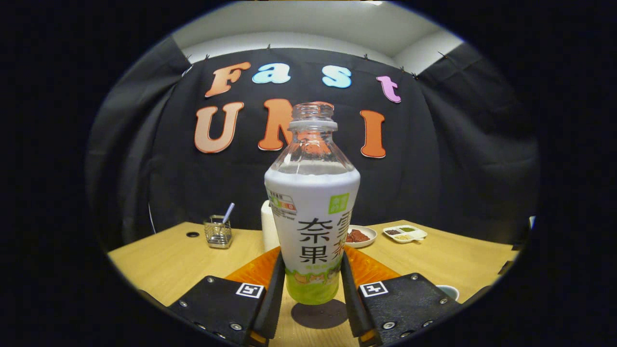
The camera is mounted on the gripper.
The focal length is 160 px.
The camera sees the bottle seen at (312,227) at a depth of 0.085 m.
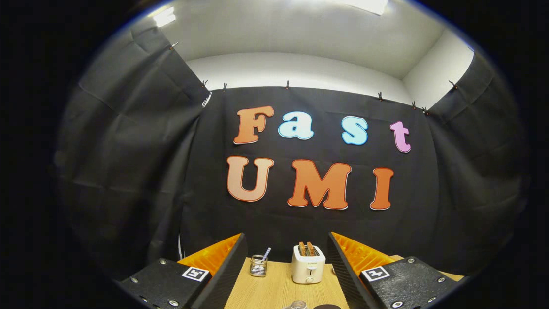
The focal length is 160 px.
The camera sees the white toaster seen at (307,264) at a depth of 0.466 m.
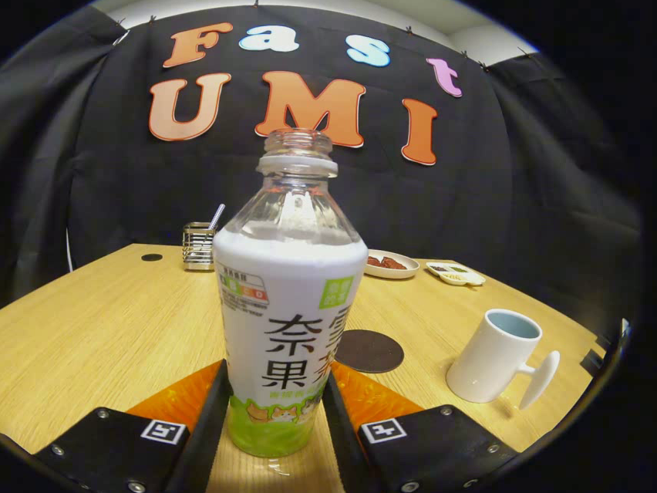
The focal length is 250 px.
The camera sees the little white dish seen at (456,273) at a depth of 0.652 m.
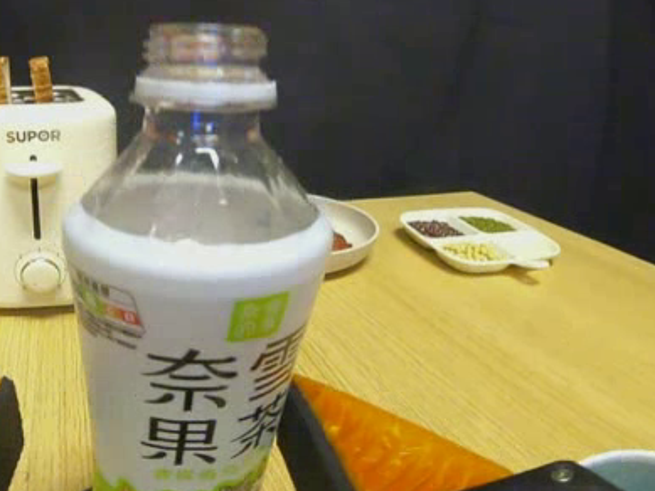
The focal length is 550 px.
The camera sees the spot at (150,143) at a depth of 0.103 m.
